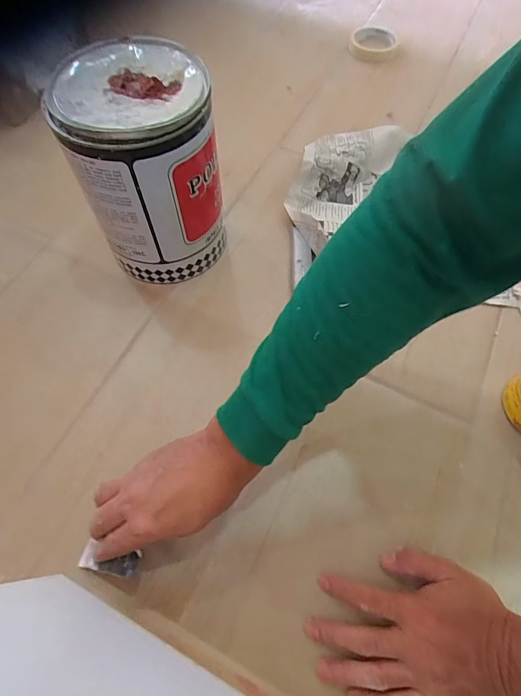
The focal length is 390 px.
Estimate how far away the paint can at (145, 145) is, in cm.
47.3
